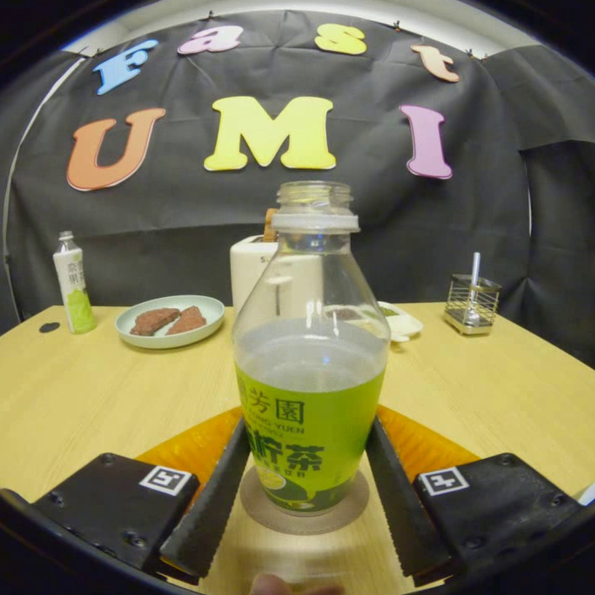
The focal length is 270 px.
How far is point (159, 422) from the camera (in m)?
0.208
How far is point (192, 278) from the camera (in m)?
0.592
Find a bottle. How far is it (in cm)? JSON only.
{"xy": [310, 333], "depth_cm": 8.8}
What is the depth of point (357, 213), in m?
0.620
